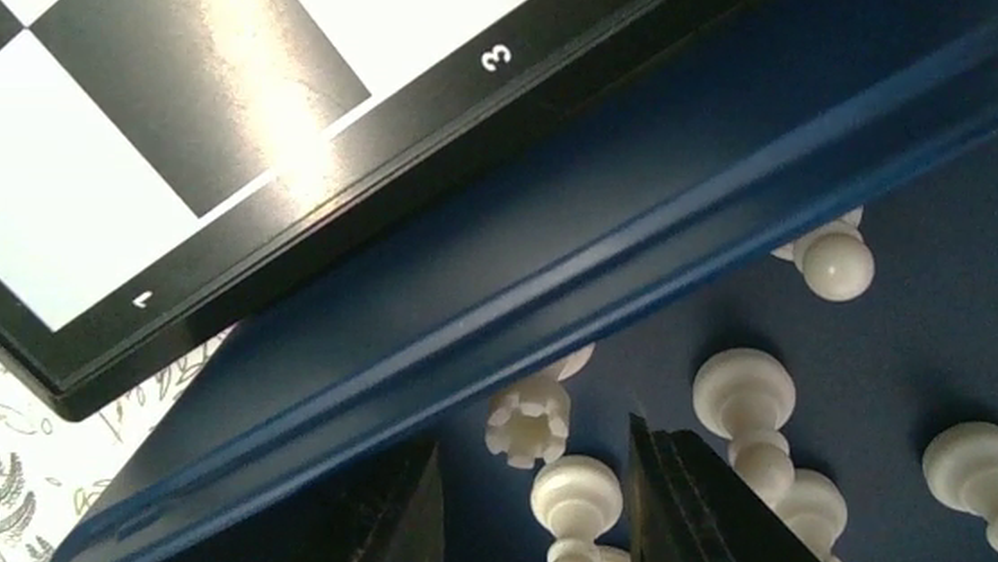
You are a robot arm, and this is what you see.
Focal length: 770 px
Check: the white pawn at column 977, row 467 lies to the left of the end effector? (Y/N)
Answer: N
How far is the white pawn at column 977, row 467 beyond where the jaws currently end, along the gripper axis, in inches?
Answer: 0.8 inches more.
